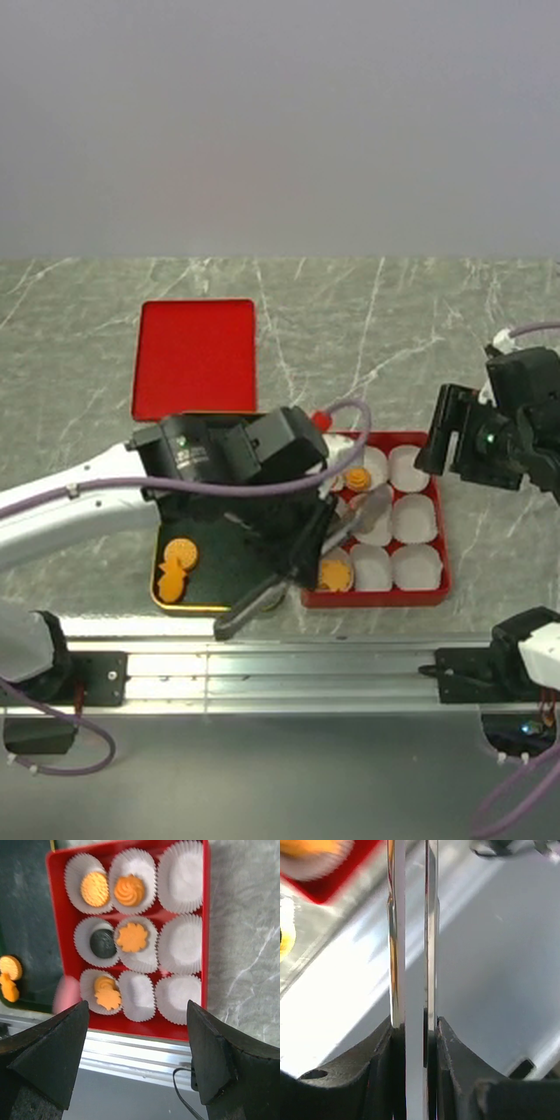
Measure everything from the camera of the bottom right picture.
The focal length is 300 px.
Input: For this image, is the point at (445,991) less than 220 millimeters away from the camera? Write 1 for yes and 0 for no.
Output: 0
Input: Estimate depth: the point at (467,1065). Answer in millimeters.
Output: 83
Input: Is the point at (422,892) or the point at (309,905) the nearer one?
Output: point at (309,905)
Input: How far off is the point at (531,921) from whoever took this picture? Answer in millimeters.
Output: 426
Input: Estimate how far from the lens the point at (373,916) is. Answer in millimeters.
Output: 322
Input: How far back from the lens is the point at (449,930)? Answer in millimeters.
Output: 372
Input: How far off is the point at (449,930) from the point at (467,1065)? Answer in millimeters.
Output: 303
